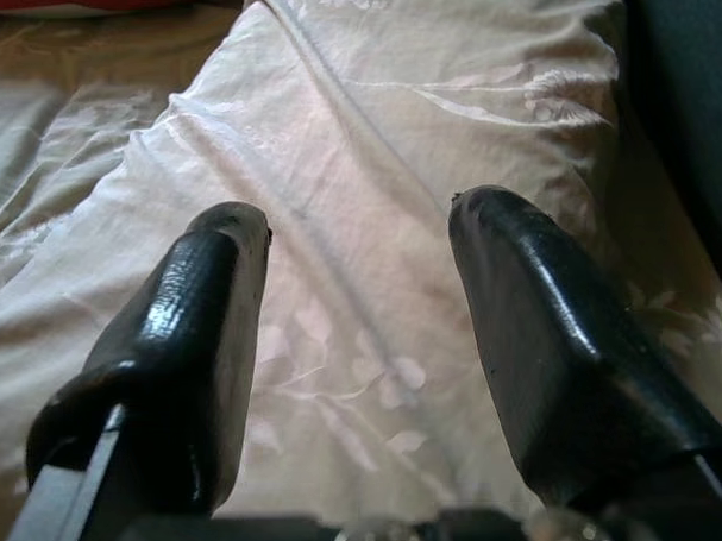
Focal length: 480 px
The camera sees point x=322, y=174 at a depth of 30 cm.
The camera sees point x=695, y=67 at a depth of 37 cm.
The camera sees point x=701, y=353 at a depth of 34 cm.
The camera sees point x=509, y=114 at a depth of 31 cm.
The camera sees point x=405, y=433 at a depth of 20 cm.
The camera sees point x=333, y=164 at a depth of 31 cm.
